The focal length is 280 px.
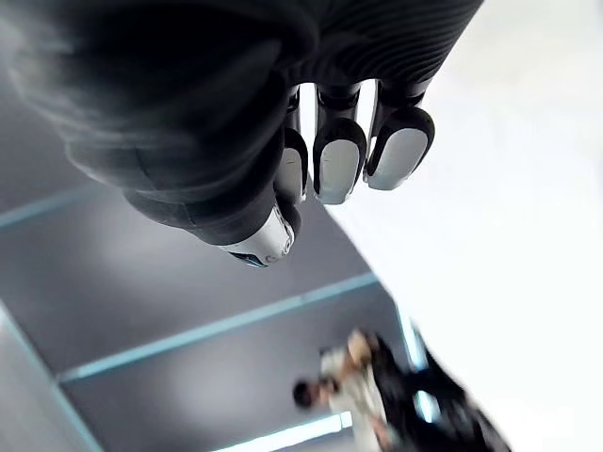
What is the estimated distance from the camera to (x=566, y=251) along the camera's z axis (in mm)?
142

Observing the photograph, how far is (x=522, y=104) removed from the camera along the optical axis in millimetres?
126

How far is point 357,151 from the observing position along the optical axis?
0.099 meters

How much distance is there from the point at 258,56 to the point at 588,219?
15.9 cm

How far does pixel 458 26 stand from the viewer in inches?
2.67

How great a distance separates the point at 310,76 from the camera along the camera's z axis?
75 mm

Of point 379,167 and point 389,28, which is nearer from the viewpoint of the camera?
point 389,28

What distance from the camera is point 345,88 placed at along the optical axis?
9.5 cm

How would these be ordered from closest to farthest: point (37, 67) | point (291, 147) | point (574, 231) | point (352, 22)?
1. point (37, 67)
2. point (352, 22)
3. point (291, 147)
4. point (574, 231)

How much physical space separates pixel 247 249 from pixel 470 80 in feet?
0.459

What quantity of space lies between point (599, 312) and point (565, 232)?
47 millimetres

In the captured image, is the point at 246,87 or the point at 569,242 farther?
the point at 569,242

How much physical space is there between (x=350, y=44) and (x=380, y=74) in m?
0.015

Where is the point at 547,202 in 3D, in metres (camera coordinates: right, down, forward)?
(0.124, -0.017, 0.138)

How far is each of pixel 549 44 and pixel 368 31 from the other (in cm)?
9.6

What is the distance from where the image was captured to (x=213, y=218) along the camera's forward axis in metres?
0.075

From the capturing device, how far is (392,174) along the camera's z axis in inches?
4.17

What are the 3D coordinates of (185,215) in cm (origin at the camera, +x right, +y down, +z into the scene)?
(-2.8, -0.6, 7.3)

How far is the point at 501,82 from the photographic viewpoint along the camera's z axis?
0.129 meters

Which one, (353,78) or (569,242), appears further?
(569,242)

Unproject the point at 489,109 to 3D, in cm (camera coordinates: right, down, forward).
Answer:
(9.7, -6.3, 14.1)

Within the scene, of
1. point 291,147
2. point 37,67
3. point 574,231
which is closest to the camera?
point 37,67
